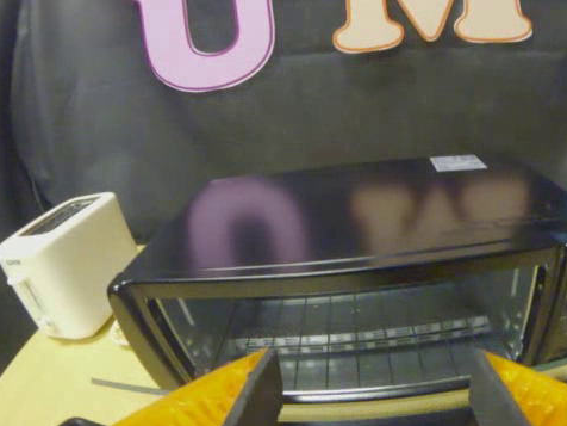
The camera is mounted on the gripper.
Query: Between the white pop-up toaster at 68,261 and the black toaster oven at 379,239, what's closest to the camera?
Result: The black toaster oven
Query: As seen in the photo, which lies farther from the camera: the spot at 296,272 or the spot at 103,0?
Result: The spot at 103,0
Query: How much further away from here is the spot at 394,43 than the spot at 399,343?
Result: 259mm
Query: Need depth of the spot at 266,310 from the camera.
Result: 410mm
Query: Quick one: the spot at 220,69 nearer the lens than the spot at 493,224? (Y/N)
Result: N
Query: Compute the norm of the vector from the black toaster oven at 379,239 to the white pop-up toaster at 68,261.
Result: 409mm
Query: distance from the spot at 296,272 to the spot at 266,310?
Result: 219mm
